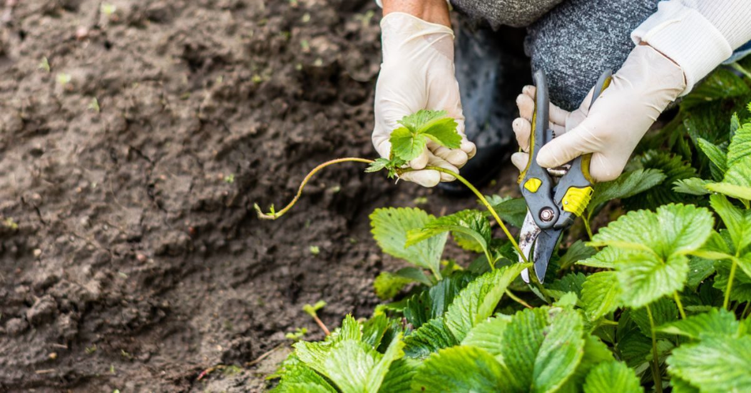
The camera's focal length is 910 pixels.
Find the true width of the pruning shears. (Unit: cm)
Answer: 7.1 cm
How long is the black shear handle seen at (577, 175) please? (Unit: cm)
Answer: 15.2 cm
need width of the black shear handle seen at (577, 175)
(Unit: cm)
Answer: 2.6 cm
